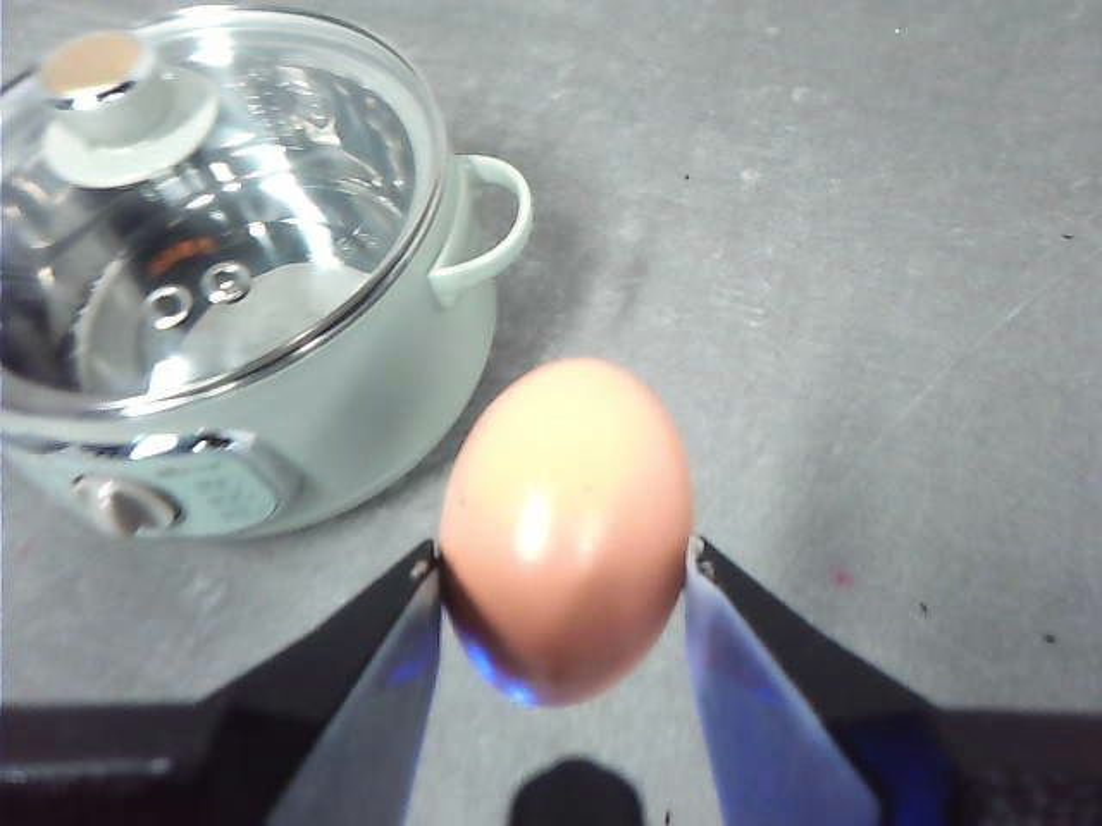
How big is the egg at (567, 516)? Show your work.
Physical size ≈ 5.6 cm
Opposite edges: (537, 703), (593, 359)
Size in pixels = √((593 - 537)² + (703 - 359)²) = 349 px
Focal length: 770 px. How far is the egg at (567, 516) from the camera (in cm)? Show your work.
Distance from the camera = focal length · physical size / size in pixels = 770 · 5.6 / 349 = 12.4 cm
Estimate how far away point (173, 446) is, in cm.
29.4
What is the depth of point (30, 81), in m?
0.370
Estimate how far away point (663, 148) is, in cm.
52.1
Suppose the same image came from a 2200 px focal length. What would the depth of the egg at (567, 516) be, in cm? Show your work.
Distance from the camera = focal length · physical size / size in pixels = 2200 · 5.6 / 349 = 35.3 cm
